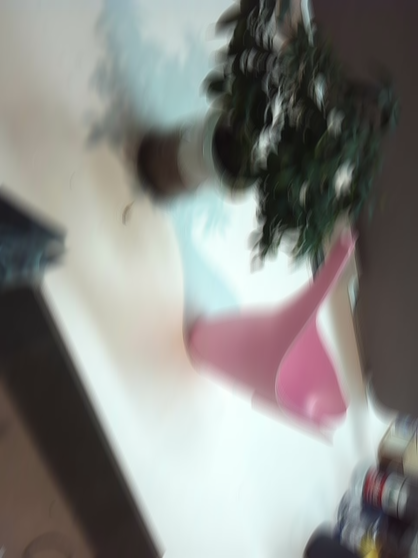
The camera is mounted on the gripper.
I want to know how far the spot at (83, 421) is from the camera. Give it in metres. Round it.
1.34m
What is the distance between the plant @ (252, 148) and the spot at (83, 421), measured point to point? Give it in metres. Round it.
1.16m
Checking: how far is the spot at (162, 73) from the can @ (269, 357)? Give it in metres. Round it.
0.43m
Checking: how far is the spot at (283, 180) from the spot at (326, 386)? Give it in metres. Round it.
0.35m
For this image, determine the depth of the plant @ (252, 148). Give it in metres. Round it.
0.49m
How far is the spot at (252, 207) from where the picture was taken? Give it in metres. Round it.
0.73m
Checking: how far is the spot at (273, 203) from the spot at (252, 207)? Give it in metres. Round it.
0.34m
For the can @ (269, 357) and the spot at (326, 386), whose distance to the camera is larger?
the spot at (326, 386)
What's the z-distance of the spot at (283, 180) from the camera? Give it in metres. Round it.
0.35m
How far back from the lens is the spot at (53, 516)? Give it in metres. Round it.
1.28m
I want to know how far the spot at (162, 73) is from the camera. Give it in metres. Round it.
0.57m
